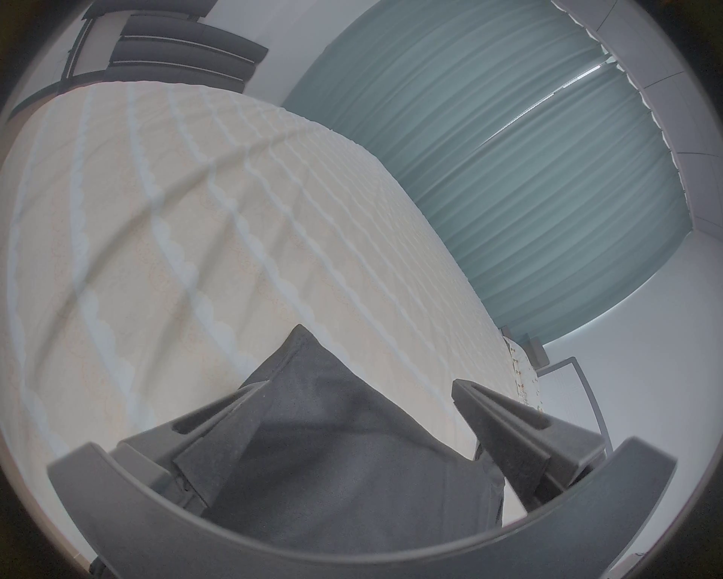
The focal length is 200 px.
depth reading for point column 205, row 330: 11.8 centimeters
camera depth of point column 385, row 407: 17.4 centimeters
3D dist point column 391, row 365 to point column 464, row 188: 141.7 centimeters
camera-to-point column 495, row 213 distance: 114.5 centimeters
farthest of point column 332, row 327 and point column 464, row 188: Point column 464, row 188
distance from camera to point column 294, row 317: 17.9 centimeters
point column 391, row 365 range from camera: 24.3 centimeters
